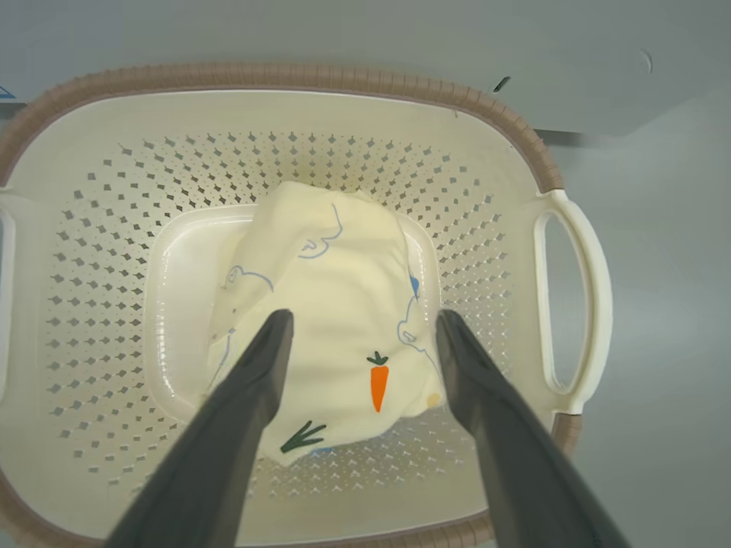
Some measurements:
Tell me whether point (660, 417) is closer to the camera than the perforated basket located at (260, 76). no
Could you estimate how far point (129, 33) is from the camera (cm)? about 18.7 centimeters
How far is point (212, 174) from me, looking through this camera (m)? about 0.234 meters
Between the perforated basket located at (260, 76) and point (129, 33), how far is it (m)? about 0.083 meters
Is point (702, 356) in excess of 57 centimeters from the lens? no
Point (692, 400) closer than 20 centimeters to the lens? no
